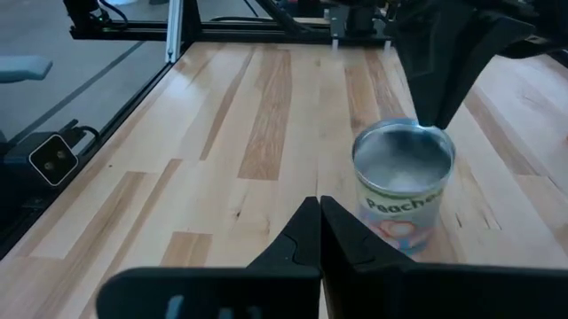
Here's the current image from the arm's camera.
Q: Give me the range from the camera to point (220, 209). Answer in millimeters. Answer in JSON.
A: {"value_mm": 287}
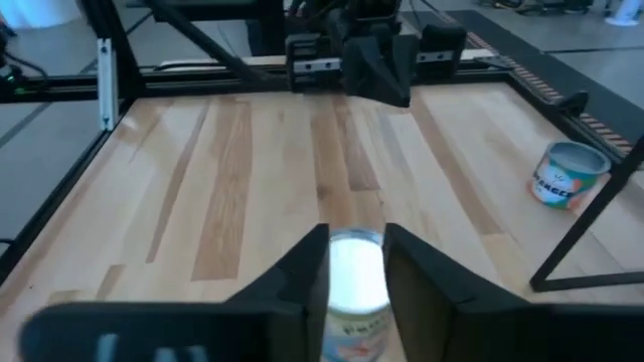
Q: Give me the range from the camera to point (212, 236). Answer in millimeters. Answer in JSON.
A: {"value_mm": 360}
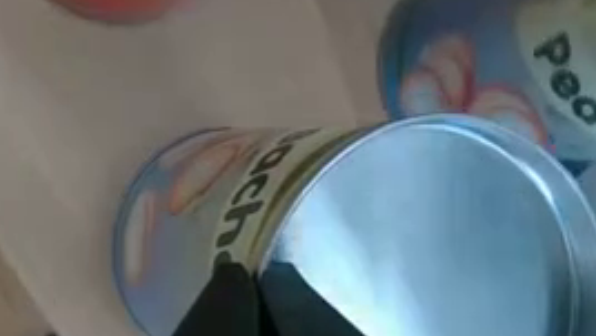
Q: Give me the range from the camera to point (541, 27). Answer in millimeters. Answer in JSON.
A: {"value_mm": 203}
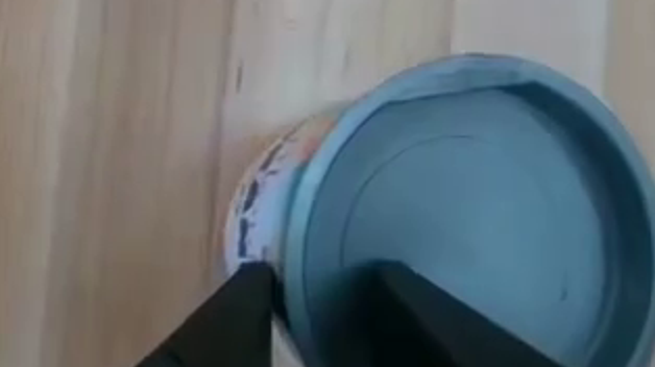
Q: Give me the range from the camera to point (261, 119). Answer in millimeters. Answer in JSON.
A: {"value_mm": 137}
